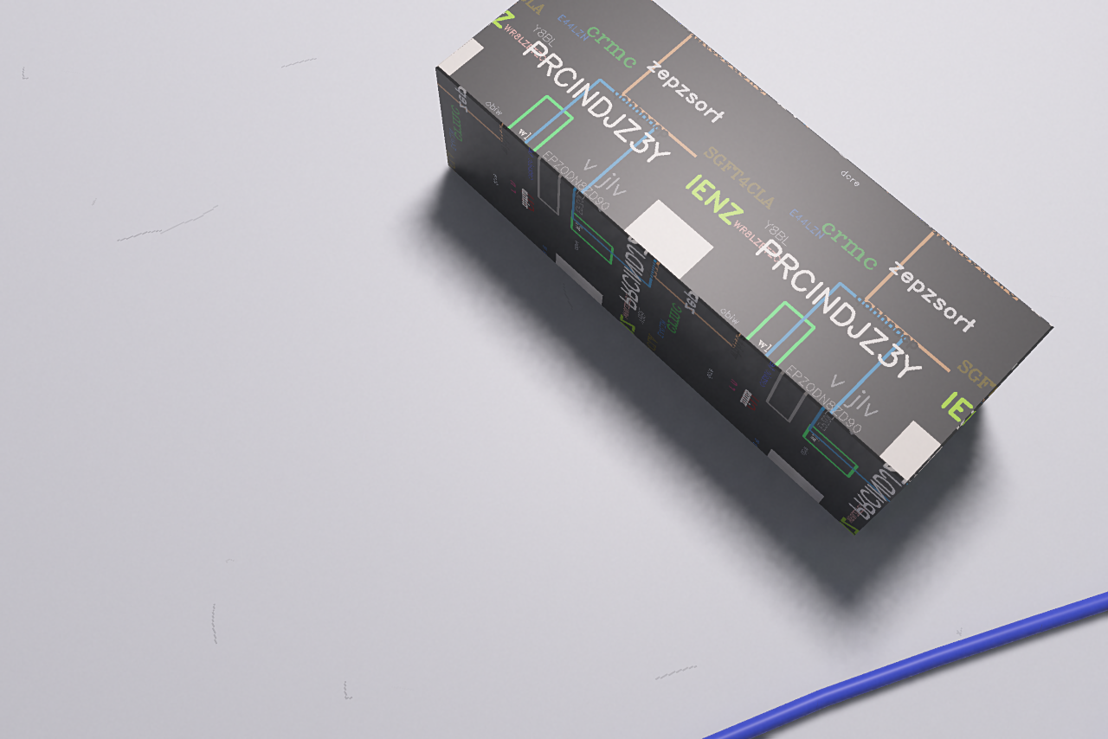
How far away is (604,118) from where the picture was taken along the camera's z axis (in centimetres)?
40.3

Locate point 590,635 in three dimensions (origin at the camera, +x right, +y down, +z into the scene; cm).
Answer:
(1.2, 8.9, 40.6)

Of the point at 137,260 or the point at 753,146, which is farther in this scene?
the point at 137,260

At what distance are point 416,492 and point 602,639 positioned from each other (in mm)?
81

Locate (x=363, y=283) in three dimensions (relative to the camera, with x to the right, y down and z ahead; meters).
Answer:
(-0.071, -0.032, 0.452)

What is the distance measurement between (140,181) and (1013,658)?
0.36 metres

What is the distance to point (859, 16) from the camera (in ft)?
1.63

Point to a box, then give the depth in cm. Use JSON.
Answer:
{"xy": [732, 242], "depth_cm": 38.6}

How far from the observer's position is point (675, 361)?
43.1 cm

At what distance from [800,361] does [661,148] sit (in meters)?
0.09

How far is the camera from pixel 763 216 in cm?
39.0

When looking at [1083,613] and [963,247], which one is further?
[963,247]

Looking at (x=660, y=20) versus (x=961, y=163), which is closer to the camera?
(x=660, y=20)

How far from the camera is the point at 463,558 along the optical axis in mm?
415

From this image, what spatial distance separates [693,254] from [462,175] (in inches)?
4.67

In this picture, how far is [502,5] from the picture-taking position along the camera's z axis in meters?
0.50

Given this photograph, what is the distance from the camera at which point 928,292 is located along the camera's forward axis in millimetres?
381

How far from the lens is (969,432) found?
433 millimetres
